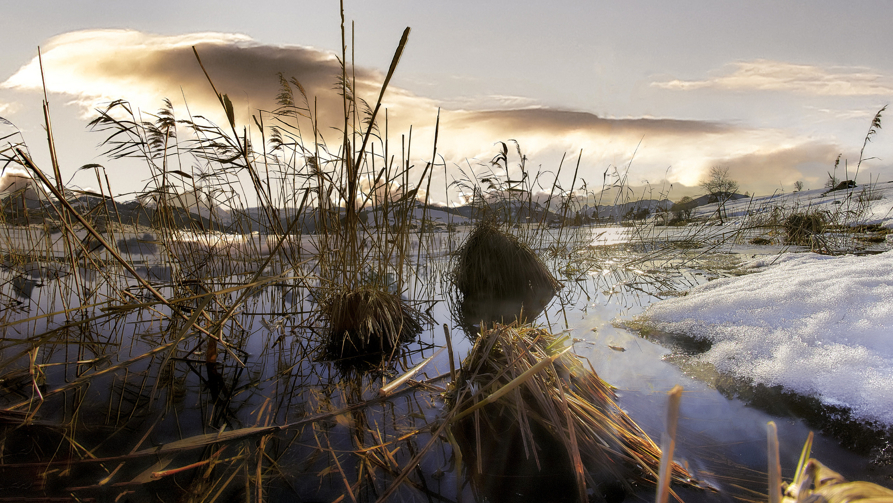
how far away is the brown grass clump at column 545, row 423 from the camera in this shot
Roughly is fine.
107 centimeters
